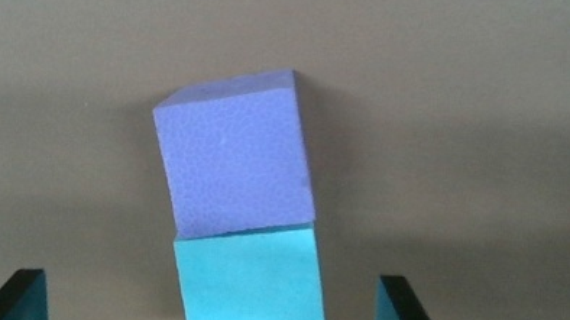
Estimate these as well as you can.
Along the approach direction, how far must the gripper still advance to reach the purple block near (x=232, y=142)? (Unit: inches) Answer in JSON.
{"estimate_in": 2.9}
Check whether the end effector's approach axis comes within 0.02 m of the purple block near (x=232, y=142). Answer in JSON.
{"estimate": false}
